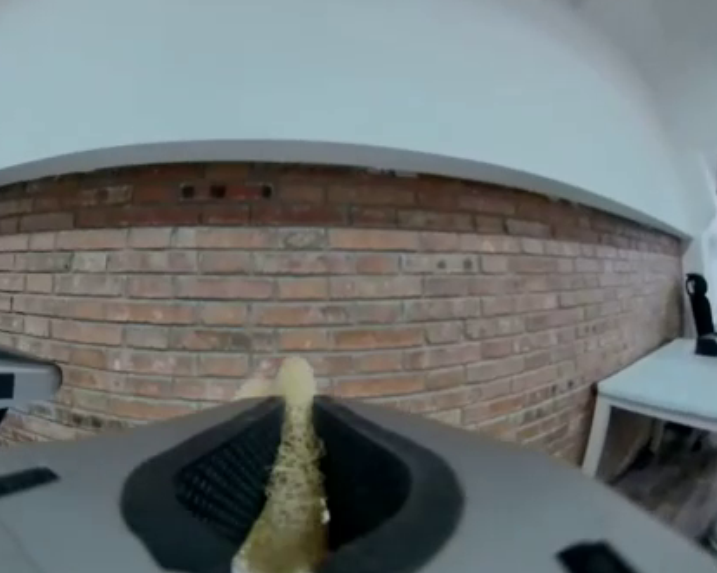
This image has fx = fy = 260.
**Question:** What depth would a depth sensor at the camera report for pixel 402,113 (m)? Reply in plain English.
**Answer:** Estimated at 0.53 m.

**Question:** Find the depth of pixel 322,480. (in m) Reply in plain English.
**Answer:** The depth is 0.10 m.

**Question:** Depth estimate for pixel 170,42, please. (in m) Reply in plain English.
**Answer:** Close to 0.37 m.

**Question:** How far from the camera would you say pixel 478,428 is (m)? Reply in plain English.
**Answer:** Approximately 0.72 m.

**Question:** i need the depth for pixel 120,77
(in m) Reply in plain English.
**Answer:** Looks like 0.33 m.

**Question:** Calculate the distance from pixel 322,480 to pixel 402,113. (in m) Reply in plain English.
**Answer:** My estimate is 0.65 m.

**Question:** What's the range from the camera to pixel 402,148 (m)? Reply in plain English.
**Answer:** Roughly 0.52 m from the viewpoint.

